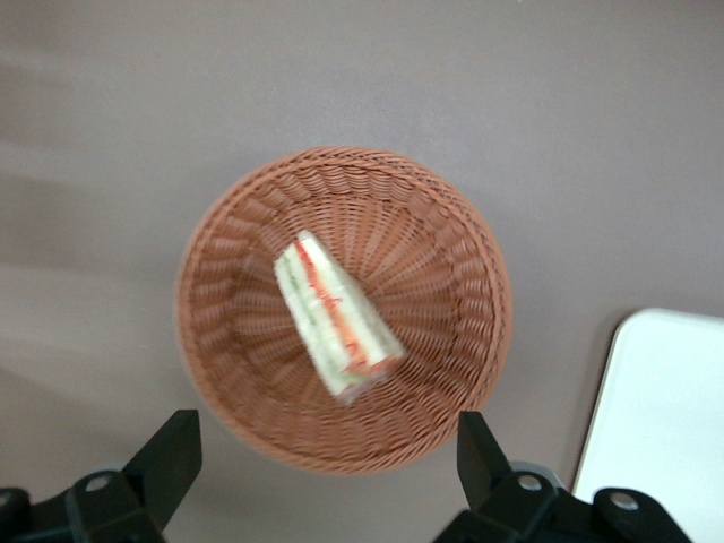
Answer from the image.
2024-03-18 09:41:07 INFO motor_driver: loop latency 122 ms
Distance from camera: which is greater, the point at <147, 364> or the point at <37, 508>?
the point at <147, 364>

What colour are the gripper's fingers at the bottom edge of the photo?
The gripper's fingers are black.

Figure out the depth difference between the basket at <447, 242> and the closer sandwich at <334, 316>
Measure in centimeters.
approx. 6.4 cm

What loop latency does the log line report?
122 ms

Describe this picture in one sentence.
Seen from above, a sandwich lies in a round brown woven basket on a grey surface, with black gripper fingers at the bottom and part of a white object with rounded corners at the lower right.

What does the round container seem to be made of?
It seems to be made of woven wicker or a similar wicker-like material.

